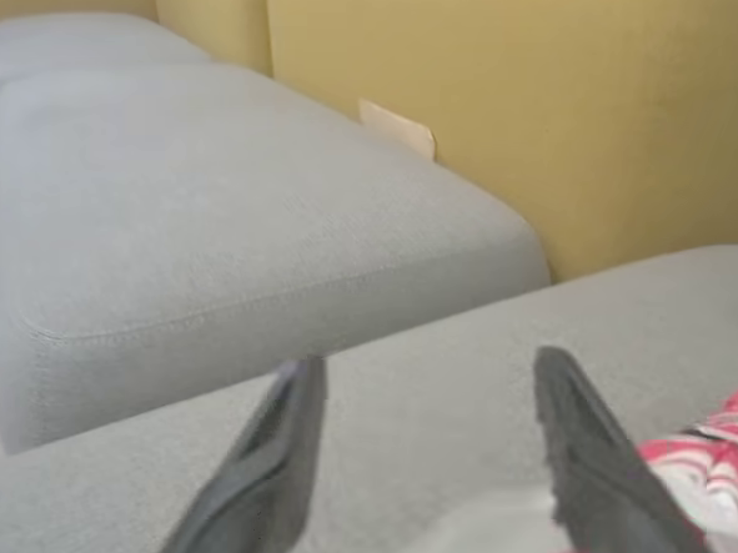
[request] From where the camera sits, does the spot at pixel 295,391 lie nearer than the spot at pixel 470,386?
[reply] Yes.
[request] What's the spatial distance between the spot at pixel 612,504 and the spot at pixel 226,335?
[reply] 49 cm.
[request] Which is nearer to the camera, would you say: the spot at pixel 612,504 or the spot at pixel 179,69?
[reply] The spot at pixel 612,504.
